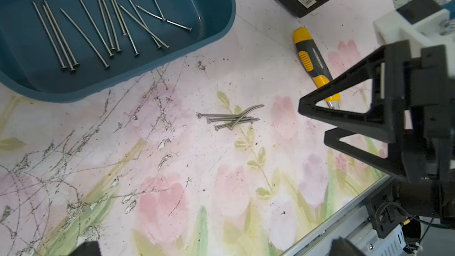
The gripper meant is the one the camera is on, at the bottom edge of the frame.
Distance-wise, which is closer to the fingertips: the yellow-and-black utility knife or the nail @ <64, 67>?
the nail
